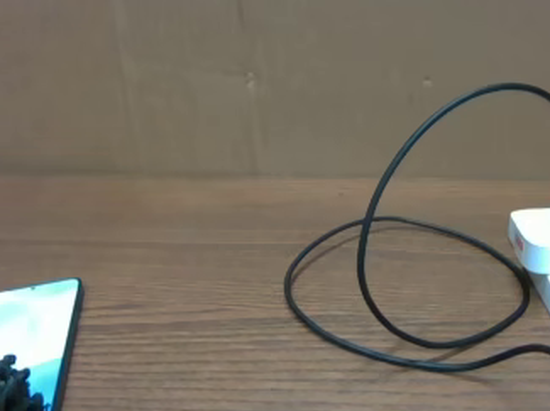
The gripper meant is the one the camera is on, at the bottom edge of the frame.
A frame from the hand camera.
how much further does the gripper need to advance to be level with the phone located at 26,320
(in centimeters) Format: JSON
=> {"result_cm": 25.6}
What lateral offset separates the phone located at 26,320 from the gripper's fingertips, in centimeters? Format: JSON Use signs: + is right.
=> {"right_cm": -21.8}
